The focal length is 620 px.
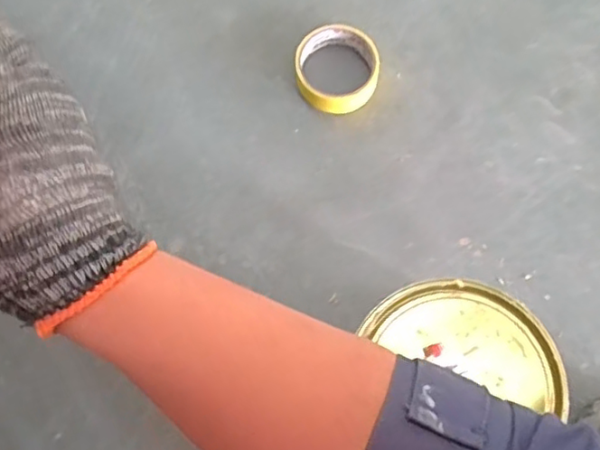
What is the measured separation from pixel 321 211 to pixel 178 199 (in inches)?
5.82

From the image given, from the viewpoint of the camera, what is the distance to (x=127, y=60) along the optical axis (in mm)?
693

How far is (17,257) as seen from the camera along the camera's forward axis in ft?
0.75

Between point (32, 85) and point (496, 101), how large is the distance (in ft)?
1.79

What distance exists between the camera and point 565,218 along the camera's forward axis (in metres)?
0.65

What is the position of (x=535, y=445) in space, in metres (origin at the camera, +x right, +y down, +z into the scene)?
(0.092, 0.086, 0.244)

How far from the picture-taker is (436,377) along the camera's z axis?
0.851 ft

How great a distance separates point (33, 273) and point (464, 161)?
20.23 inches

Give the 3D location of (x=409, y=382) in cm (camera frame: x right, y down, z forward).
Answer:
(4.5, 6.4, 25.4)

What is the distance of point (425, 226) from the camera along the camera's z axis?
2.086 feet

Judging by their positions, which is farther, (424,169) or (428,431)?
(424,169)

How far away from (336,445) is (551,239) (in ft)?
1.55

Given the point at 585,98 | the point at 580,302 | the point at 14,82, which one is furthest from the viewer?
the point at 585,98

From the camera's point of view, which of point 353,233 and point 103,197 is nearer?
point 103,197

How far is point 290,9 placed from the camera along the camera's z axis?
2.333 ft

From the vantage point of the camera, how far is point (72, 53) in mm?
697

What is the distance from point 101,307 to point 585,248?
539 millimetres

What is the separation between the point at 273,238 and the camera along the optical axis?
24.85 inches

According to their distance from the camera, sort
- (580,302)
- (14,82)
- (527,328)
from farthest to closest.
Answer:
(580,302)
(527,328)
(14,82)

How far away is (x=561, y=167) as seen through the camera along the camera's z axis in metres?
0.66

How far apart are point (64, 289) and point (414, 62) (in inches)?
21.25

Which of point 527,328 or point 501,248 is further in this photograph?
point 501,248

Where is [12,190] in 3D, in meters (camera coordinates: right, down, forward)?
(-0.103, -0.012, 0.223)
